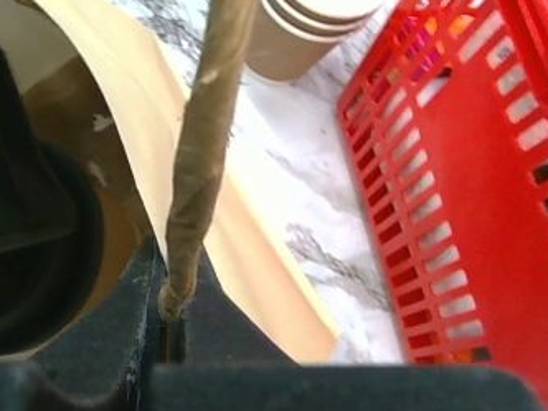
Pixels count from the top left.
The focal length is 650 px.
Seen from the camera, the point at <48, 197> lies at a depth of 210 millimetres.
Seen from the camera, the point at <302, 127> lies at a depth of 521 millimetres.
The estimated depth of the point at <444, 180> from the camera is 398 millimetres.
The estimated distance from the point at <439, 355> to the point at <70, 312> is 279 millimetres.
